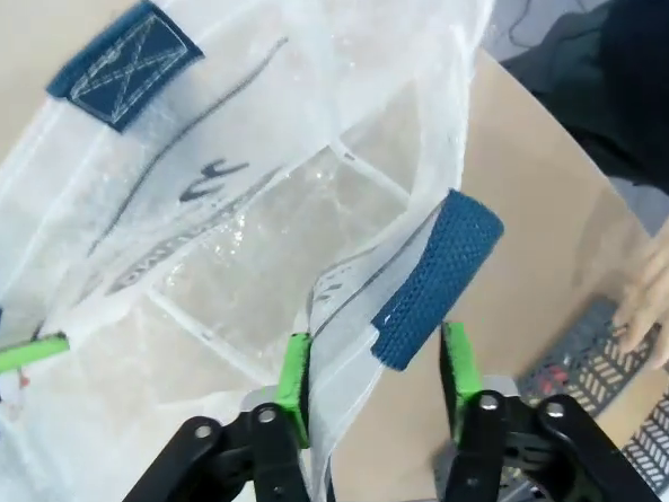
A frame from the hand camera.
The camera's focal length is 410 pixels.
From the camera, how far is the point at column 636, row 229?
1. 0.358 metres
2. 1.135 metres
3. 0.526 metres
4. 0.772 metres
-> 1
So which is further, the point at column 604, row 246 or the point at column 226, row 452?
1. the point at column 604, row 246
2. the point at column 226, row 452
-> 1
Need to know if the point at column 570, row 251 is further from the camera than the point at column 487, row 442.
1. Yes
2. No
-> 1
